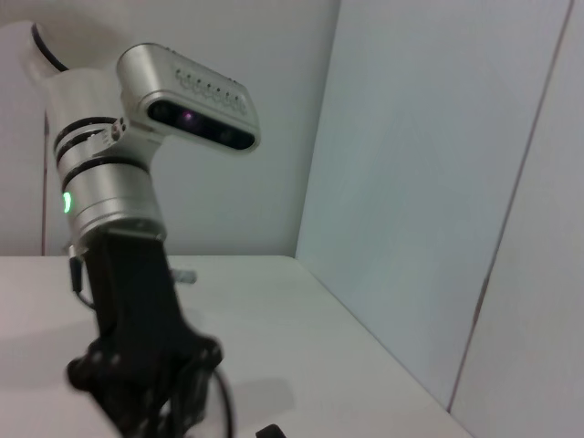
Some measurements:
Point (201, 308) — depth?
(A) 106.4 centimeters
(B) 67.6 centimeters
B
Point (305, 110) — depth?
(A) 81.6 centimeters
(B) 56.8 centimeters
A
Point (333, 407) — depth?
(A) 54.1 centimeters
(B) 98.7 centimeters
A
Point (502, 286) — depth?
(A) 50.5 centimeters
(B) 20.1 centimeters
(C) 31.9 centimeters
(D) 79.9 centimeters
A
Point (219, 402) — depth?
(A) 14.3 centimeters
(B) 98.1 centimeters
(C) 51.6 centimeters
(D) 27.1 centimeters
C
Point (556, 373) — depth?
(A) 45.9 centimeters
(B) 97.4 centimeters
A
